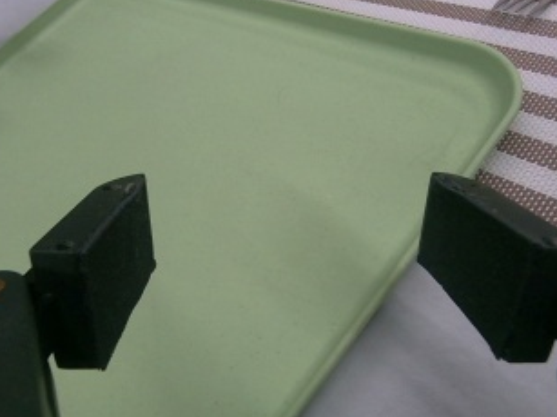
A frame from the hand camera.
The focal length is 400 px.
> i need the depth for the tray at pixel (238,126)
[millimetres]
206
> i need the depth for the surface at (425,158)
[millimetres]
165
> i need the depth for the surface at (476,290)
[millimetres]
87
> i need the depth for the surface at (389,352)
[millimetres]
132
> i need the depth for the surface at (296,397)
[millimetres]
130
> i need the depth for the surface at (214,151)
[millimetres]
201
